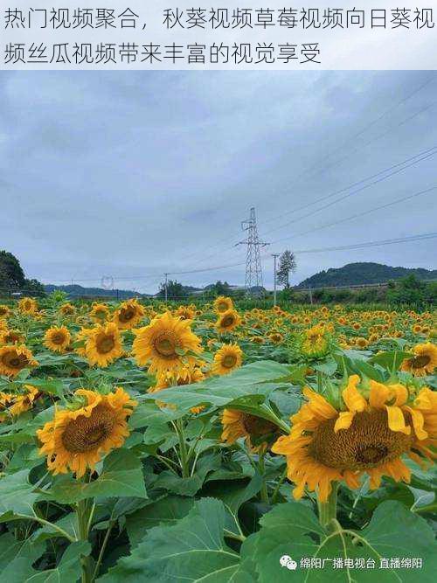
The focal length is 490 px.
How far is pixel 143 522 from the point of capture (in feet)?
4.25

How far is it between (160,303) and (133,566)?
9.53 m

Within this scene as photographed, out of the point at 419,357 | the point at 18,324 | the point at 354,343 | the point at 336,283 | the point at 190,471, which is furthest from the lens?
the point at 336,283

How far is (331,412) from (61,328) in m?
3.91

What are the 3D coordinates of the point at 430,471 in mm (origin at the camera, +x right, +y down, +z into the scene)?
(564, 479, 1294)

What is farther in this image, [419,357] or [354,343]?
[354,343]

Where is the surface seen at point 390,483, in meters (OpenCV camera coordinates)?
(0.45, 0.50, 1.27)

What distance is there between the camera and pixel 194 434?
1600 mm

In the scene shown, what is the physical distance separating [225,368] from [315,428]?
189cm

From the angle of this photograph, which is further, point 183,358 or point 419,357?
point 419,357

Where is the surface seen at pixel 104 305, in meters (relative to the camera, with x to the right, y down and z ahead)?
(-1.21, 0.15, 5.16)

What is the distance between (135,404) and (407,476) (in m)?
0.76

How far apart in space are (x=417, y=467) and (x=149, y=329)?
123 centimetres

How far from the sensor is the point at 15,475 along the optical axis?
57.1 inches

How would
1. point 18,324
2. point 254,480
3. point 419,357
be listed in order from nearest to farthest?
1. point 254,480
2. point 419,357
3. point 18,324

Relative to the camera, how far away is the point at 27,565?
1242 millimetres

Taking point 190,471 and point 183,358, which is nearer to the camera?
point 190,471

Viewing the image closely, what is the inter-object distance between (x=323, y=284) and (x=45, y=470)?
66.8 meters

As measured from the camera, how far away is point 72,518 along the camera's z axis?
4.60 feet

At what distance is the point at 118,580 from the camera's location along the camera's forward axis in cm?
101

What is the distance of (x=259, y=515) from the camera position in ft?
4.28

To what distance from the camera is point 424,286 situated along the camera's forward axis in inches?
1248

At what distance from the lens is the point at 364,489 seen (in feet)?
4.23
